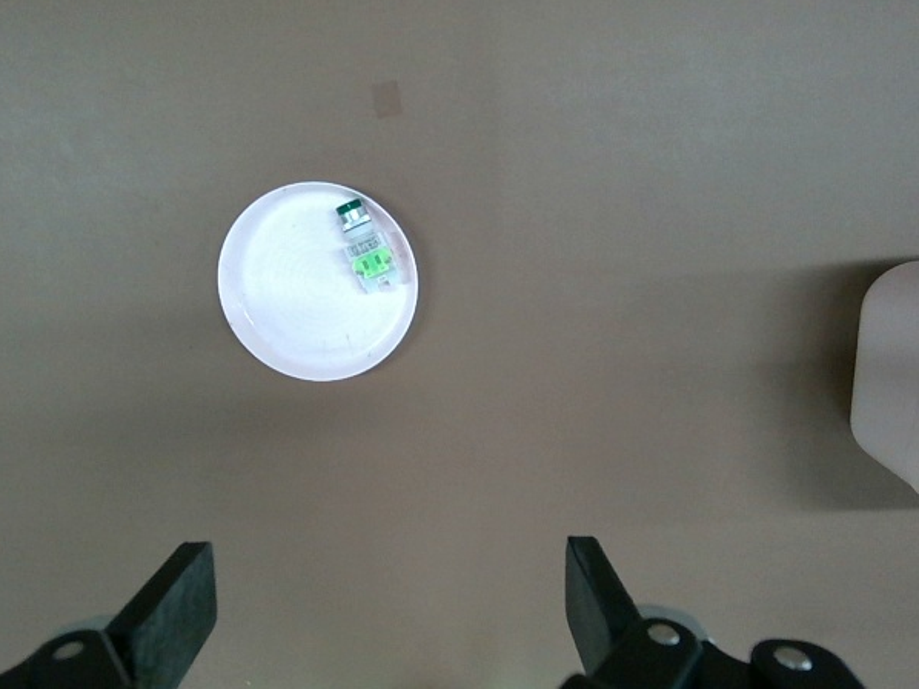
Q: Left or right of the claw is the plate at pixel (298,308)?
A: Left!
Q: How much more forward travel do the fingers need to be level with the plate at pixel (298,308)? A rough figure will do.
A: 41cm along the approach axis.
